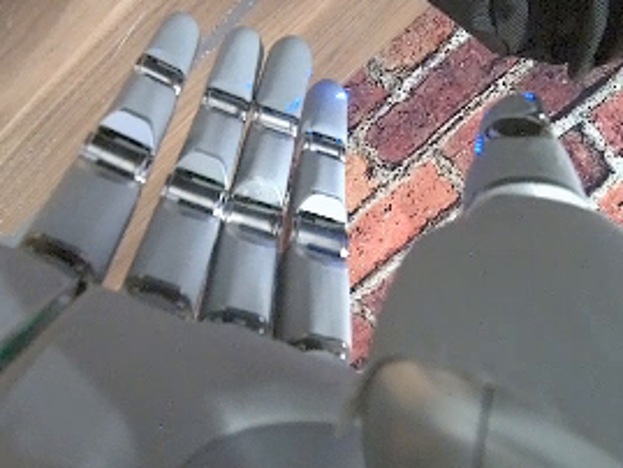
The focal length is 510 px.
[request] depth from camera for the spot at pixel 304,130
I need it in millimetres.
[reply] 141 millimetres
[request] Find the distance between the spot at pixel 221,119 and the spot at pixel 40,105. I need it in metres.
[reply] 0.22 metres
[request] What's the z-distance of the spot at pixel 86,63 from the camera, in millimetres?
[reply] 294 millimetres
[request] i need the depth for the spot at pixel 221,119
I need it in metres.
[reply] 0.13 metres
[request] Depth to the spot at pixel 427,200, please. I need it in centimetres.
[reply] 59 centimetres
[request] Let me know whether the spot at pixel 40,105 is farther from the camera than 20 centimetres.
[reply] yes
